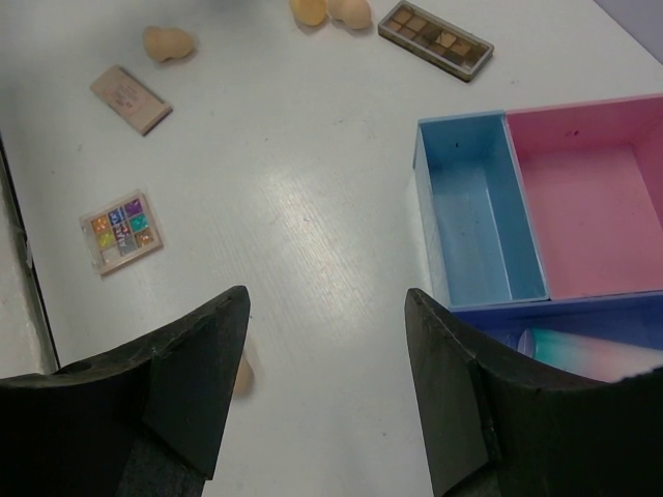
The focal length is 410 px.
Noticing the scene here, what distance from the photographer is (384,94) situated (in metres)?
0.456

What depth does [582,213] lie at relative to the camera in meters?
0.386

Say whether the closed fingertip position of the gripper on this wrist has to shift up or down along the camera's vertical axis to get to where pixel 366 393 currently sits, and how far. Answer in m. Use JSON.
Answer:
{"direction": "down", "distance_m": 0.111}

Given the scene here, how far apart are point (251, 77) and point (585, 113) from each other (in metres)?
0.356

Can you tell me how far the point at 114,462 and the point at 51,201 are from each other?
1.599 feet

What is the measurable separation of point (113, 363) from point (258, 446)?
31.1 cm

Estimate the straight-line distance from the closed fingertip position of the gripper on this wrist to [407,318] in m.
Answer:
0.031

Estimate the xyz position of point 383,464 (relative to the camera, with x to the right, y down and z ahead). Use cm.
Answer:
(3.6, 18.2, 33.6)

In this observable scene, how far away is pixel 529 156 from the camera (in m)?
0.410

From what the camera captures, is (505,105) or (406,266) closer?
(406,266)

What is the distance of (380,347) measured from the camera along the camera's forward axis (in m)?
0.367

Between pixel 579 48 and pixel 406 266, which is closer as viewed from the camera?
pixel 406 266

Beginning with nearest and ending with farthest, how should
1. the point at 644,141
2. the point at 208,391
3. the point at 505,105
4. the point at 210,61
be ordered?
1. the point at 208,391
2. the point at 644,141
3. the point at 505,105
4. the point at 210,61

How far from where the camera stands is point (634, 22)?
442 mm

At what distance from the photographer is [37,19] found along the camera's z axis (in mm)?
547

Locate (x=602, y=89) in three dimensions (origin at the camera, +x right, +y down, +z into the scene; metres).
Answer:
(0.281, -0.168, 0.432)

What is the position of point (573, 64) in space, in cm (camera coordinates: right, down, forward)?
(25.8, -20.1, 44.6)

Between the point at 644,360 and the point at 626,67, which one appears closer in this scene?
the point at 644,360

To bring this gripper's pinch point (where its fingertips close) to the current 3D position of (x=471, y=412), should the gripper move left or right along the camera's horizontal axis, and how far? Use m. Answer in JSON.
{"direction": "right", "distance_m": 0.029}

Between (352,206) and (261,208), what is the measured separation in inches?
3.74

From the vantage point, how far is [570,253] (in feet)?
1.228

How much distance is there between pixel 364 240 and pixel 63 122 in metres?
0.395

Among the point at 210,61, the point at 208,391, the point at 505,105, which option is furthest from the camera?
the point at 210,61

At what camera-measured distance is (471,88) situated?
44.8 cm

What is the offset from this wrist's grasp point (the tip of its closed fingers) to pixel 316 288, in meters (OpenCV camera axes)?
(-0.017, 0.022, 0.241)

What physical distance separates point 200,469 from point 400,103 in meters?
0.422

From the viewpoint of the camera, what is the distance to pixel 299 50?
487 mm
